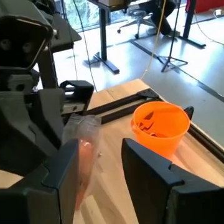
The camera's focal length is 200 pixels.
[INFO] left/right shift for the candy at (x=83, y=149) (cm; positive means right): -1.1
